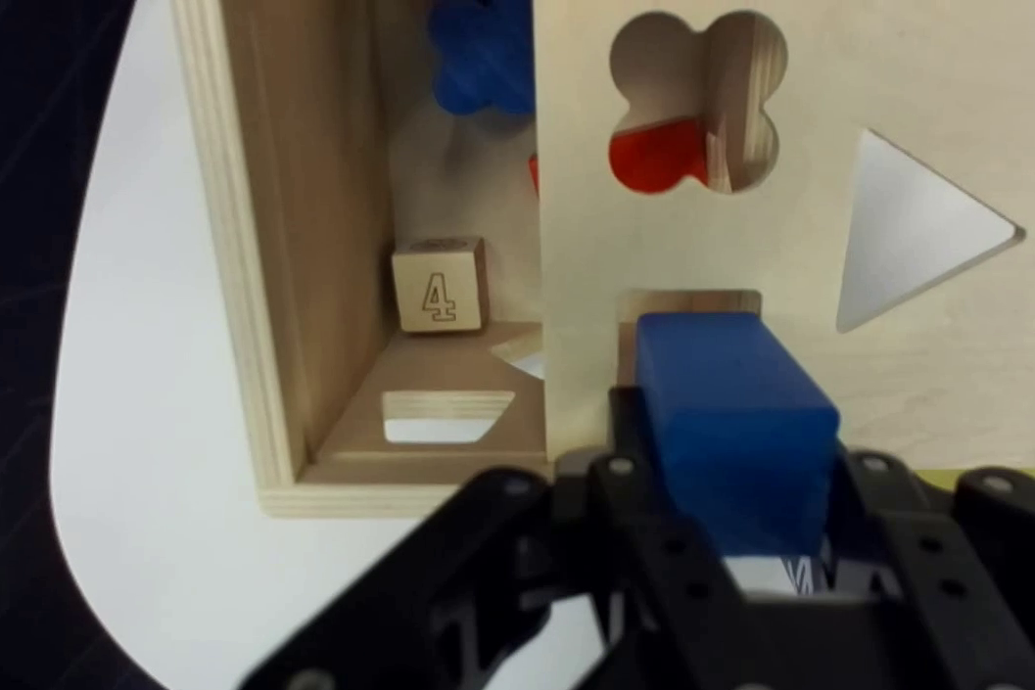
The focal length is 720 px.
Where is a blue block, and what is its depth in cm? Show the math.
Pixel: (737, 412)
Opposite edges: (653, 434), (836, 434)
Apparent size = 836 - 653 = 183 px
Physical size ~ 3.2 cm
Distance from the camera = focal length * physical size / apparent size = 720 * 3.2 / 183 = 12.6 cm
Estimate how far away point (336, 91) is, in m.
0.22
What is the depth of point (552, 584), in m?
0.12
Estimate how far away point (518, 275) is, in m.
0.30
